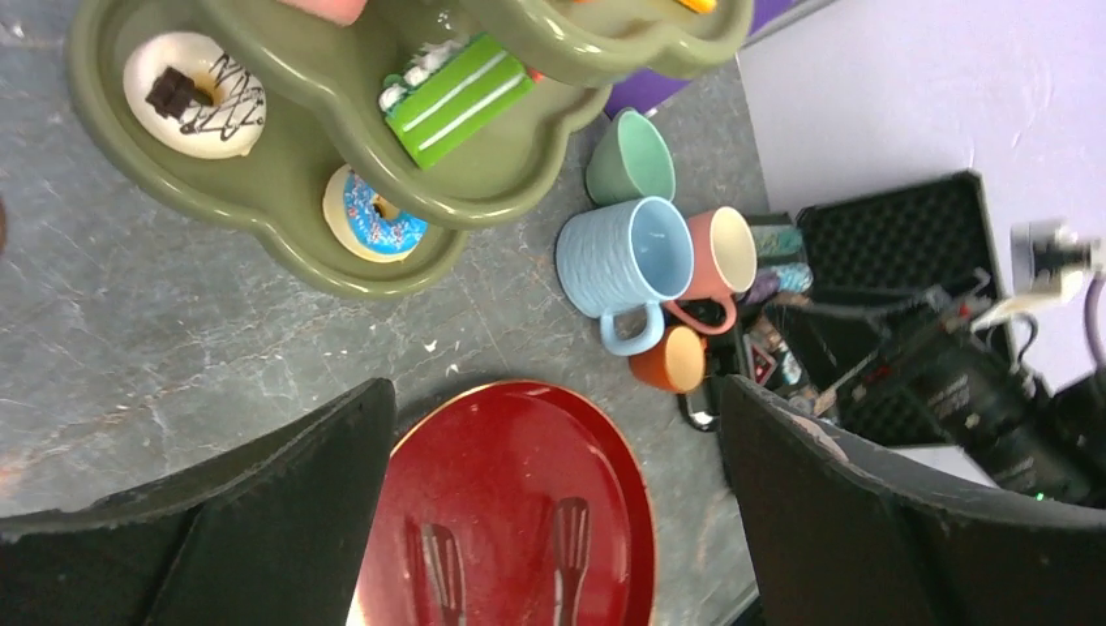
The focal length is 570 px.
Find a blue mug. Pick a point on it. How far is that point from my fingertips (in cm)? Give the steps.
Where the fingertips would meet: at (554, 385), depth ~ 14.9 cm
Blue mug: at (624, 241), depth ~ 45.7 cm
Forward = object depth - fingertip depth = 45.7 - 14.9 = 30.8 cm
Right of the fingertips ~ 5.2 cm
Down from the fingertips ~ -7.8 cm
Distance = sqrt(forward**2 + right**2 + down**2) = sqrt(30.8**2 + 5.2**2 + (-7.8)**2) = 32.2 cm
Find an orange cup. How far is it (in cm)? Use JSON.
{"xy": [669, 365], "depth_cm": 51.9}
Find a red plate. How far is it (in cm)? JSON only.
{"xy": [517, 449], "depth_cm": 45.0}
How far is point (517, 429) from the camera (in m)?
0.452
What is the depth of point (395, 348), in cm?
39.5
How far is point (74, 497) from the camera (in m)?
0.270
